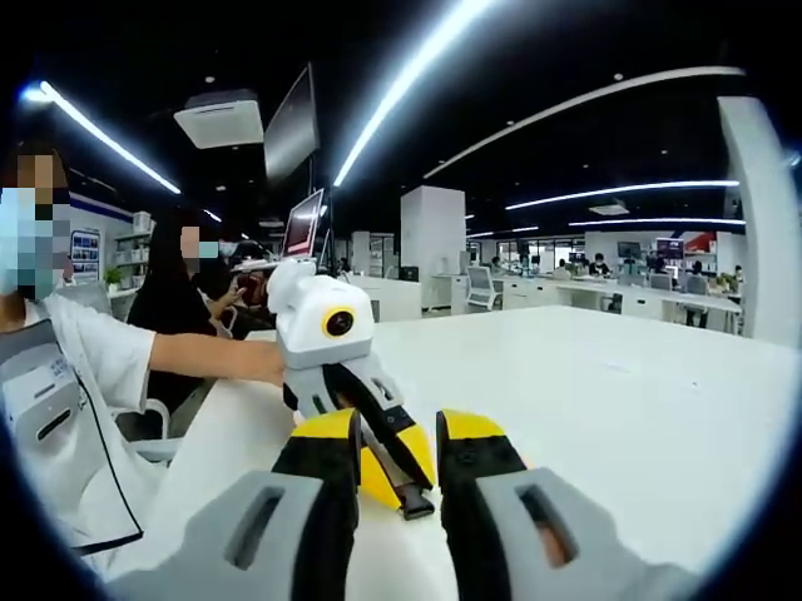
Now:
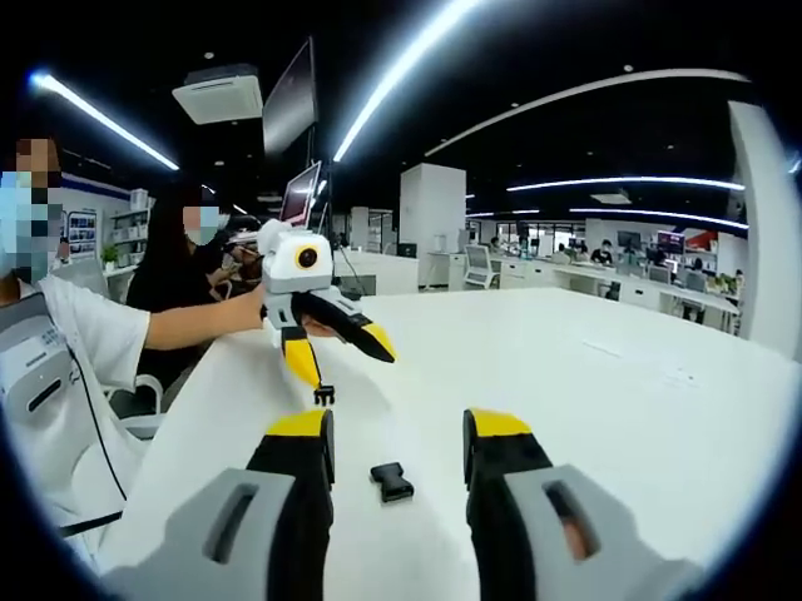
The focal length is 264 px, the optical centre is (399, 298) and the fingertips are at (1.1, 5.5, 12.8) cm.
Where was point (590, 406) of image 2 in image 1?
[597, 420]
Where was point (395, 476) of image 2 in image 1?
[416, 495]
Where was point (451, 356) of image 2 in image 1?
[460, 379]
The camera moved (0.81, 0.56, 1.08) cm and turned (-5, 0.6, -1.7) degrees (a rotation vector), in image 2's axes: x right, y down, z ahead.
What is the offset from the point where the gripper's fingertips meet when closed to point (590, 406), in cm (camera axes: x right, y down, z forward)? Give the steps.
Match in image 1: (597, 420)
Lens distortion: too large to triangulate
Depth by eye ≈ 19.6 cm
Right of the camera ≈ 19.1 cm
Down from the camera ≈ 10.9 cm
From the fingertips = (right, down, depth) - fingertips = (19.1, 10.9, 19.6) - (1.1, 5.5, 12.8) = (18.0, 5.4, 6.8) cm
Between the fingers? no
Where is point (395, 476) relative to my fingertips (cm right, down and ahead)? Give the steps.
Match in image 1: (416, 495)
Lens distortion: too large to triangulate
Depth by eye ≈ 13.3 cm
Right of the camera ≈ -0.3 cm
Down from the camera ≈ 10.8 cm
From the fingertips = (right, down, depth) - fingertips = (-0.3, 10.8, 13.3) - (1.1, 5.5, 12.8) = (-1.4, 5.3, 0.5) cm
Between the fingers? no
